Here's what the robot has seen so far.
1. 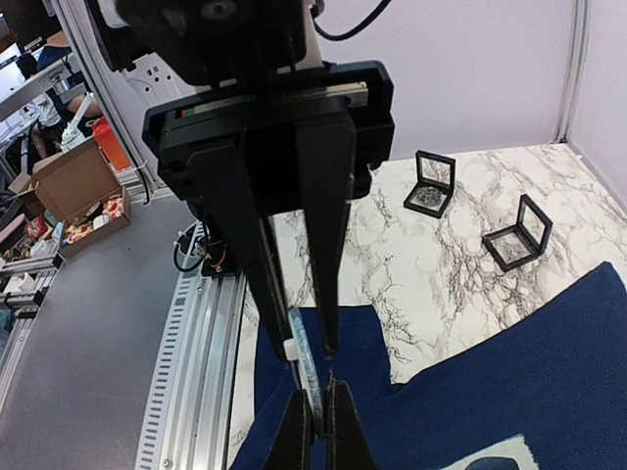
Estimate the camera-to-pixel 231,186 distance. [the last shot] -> 10.8 centimeters.
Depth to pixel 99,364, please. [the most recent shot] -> 45.1 centimeters.
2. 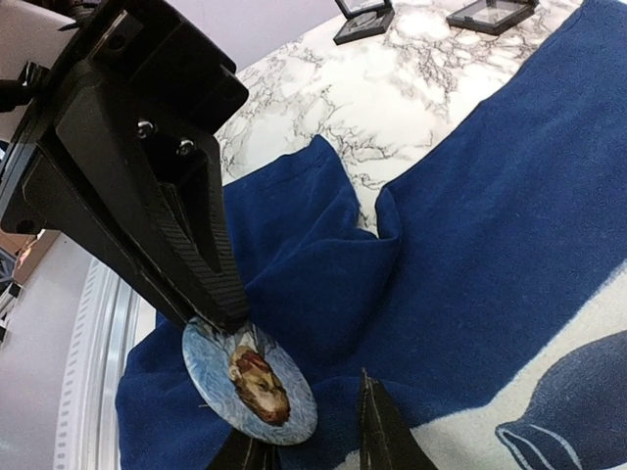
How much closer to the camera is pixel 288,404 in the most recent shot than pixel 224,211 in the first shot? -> 2.9 centimeters.
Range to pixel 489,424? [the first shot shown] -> 29.3 centimeters.
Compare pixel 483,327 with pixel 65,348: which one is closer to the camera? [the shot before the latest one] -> Pixel 483,327.
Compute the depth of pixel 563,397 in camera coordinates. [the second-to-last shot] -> 28.3 centimeters.
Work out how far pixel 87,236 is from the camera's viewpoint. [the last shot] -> 8.3 centimeters.
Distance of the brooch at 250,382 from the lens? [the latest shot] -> 7.6 centimeters.
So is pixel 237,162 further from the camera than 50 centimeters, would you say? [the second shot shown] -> Nope.
